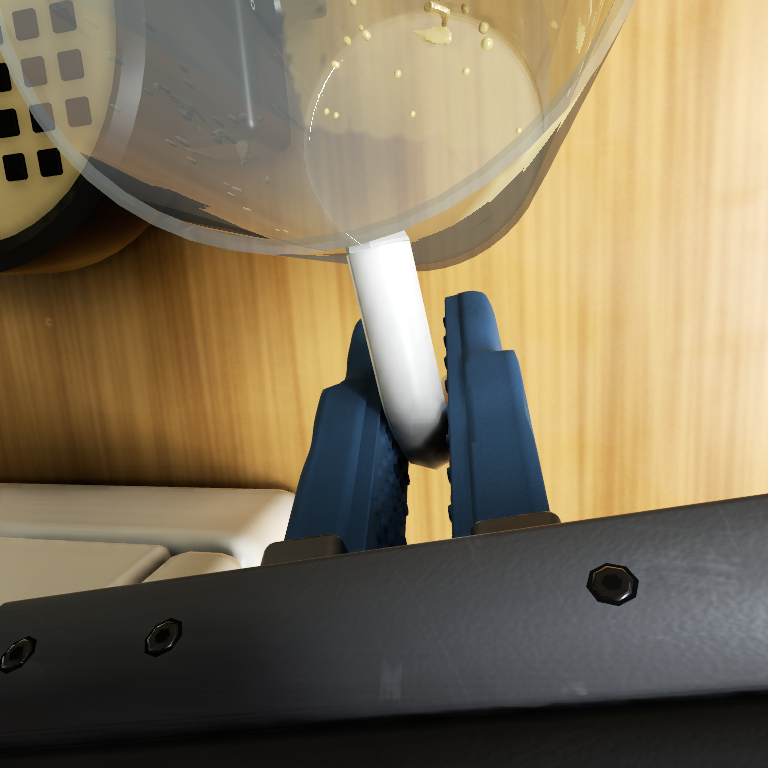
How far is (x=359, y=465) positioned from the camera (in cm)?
10.5

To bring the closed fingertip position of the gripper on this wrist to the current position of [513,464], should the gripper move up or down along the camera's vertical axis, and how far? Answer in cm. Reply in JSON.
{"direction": "down", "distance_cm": 2.5}

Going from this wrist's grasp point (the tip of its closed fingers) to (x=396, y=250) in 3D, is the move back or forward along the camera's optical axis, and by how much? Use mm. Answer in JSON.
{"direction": "back", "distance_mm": 49}

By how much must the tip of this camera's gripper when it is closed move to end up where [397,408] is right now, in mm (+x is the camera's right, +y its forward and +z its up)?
(-9, -44, -17)

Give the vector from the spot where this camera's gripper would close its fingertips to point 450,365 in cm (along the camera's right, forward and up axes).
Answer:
(0.2, -3.2, -0.9)

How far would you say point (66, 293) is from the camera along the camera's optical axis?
1.195 ft

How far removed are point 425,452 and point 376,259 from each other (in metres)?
0.04

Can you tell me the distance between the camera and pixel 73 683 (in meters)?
0.07

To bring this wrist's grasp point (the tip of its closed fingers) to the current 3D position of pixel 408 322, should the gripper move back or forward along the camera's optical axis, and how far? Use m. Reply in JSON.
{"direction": "back", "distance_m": 0.047}

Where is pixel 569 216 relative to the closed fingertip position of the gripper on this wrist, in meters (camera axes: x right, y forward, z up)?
(0.079, 0.138, 0.069)

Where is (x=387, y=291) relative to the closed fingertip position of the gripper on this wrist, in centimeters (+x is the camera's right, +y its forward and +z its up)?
(-1.1, -4.9, 0.4)

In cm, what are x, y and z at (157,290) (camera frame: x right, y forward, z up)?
(-13.2, 35.0, 5.4)

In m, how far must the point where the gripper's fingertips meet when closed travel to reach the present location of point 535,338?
0.17

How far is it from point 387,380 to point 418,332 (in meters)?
0.01

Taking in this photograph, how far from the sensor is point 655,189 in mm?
281

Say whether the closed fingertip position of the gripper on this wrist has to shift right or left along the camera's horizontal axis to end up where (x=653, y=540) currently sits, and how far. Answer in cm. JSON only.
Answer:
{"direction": "right", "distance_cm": 1.6}

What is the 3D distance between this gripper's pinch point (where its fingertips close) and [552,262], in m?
0.17

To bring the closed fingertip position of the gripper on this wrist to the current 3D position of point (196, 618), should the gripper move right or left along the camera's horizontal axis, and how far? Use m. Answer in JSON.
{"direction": "left", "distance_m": 0.033}

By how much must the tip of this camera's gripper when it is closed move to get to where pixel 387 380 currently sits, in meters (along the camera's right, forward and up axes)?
(-0.011, -0.044, -0.012)
